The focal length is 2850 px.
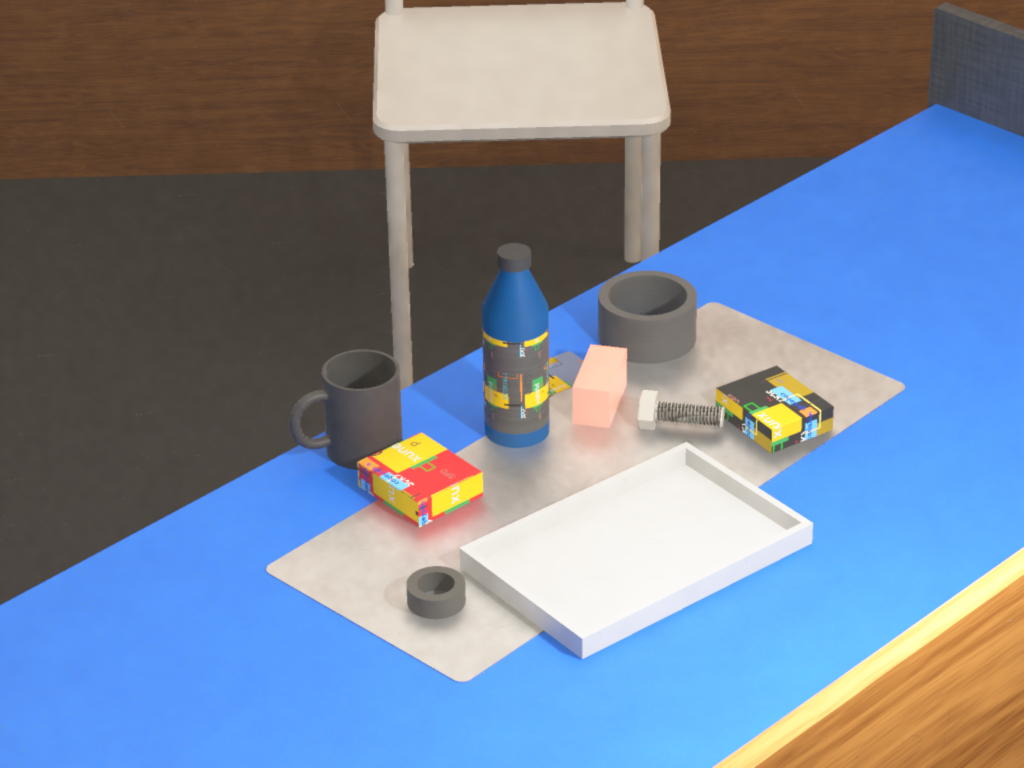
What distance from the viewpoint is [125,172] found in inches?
198.19

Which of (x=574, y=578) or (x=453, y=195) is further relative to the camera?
(x=453, y=195)

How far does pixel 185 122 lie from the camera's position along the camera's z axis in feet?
16.355

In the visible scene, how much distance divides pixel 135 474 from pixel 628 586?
1.939 meters

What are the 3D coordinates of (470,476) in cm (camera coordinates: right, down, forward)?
(-3.7, 8.1, 251.4)

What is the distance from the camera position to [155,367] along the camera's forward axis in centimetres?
449.2

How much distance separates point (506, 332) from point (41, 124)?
2607 mm

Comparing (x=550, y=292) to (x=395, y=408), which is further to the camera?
(x=550, y=292)

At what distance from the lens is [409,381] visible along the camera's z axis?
14.489 ft

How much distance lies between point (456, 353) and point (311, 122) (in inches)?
26.86

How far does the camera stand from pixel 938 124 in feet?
10.286

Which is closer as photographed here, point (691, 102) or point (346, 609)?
point (346, 609)

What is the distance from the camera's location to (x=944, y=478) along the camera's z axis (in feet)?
8.369

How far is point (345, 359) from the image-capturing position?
8.491 ft

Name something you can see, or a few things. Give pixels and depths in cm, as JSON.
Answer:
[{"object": "bottle", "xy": [515, 353], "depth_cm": 254.7}, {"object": "tray", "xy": [634, 548], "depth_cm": 246.0}]

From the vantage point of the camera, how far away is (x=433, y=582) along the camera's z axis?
241.3 centimetres

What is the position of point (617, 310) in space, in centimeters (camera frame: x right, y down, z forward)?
(10.0, -7.0, 271.1)

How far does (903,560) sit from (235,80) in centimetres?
271.4
